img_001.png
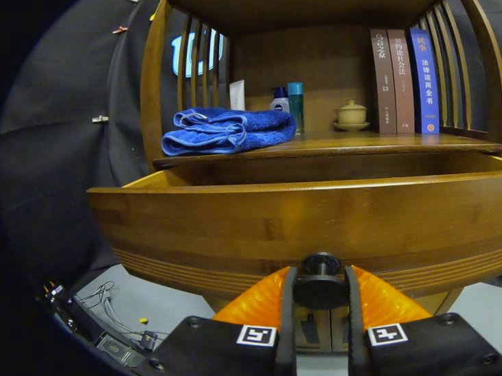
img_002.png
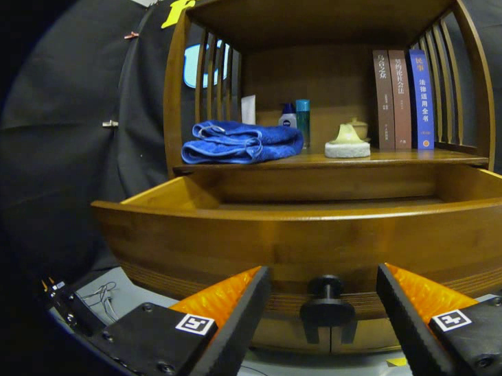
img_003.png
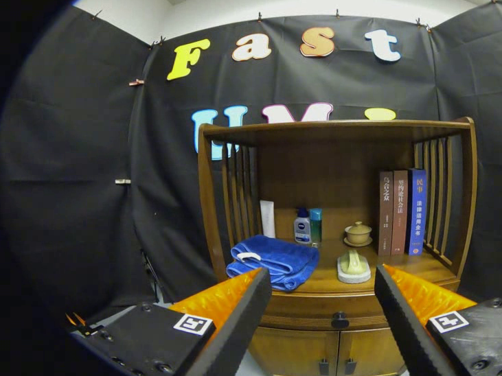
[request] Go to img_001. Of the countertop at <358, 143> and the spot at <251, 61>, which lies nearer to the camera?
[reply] the countertop at <358, 143>
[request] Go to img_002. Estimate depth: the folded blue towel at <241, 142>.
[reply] 35.8 centimetres
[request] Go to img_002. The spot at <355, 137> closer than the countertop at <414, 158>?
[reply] no
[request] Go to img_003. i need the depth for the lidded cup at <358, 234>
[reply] 59.9 centimetres
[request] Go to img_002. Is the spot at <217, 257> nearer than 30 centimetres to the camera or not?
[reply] yes
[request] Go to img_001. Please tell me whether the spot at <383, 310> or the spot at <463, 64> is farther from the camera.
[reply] the spot at <463, 64>
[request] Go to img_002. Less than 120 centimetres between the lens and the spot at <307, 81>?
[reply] yes
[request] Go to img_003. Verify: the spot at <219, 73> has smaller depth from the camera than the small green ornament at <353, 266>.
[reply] no
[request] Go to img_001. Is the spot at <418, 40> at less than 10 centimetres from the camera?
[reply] no
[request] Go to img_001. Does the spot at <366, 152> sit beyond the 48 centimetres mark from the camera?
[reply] no
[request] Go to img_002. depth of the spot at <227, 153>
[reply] 34.3 centimetres
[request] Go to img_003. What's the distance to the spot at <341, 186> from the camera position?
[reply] 69.9 centimetres
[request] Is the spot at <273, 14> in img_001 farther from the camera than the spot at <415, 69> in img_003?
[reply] no
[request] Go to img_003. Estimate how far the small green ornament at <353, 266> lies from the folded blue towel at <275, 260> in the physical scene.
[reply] 17.4 centimetres
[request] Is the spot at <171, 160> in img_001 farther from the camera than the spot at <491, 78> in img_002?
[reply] no
